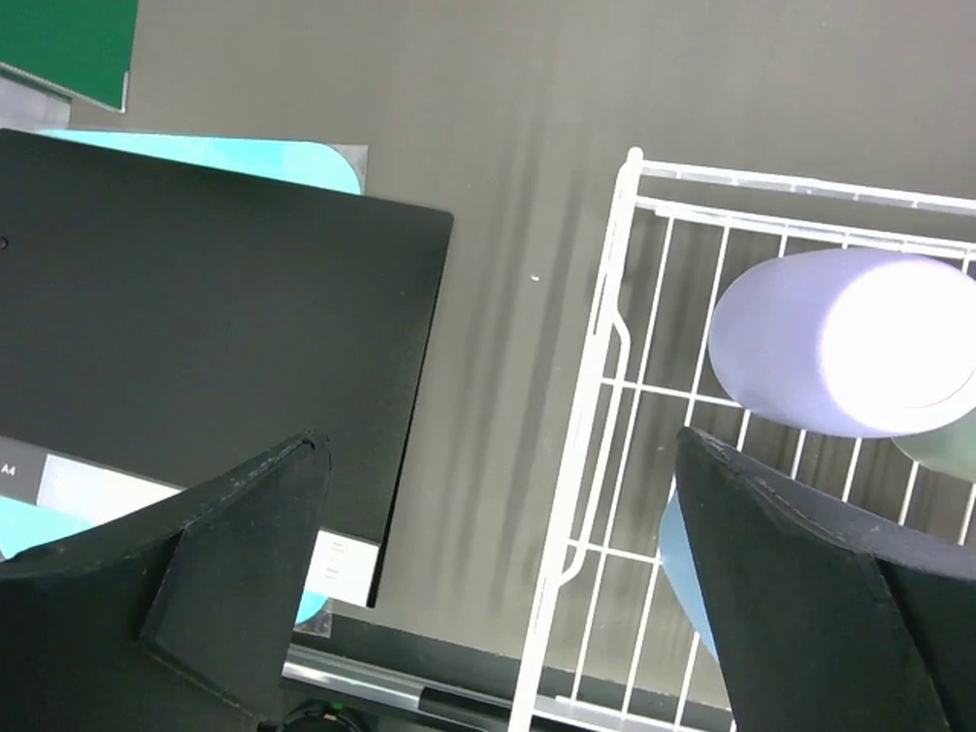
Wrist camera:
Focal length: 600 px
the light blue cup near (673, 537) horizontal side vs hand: Right.
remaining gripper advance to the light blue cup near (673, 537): 1.3 in.
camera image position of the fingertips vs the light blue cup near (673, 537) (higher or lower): Higher.
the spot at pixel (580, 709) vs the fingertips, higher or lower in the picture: Lower.
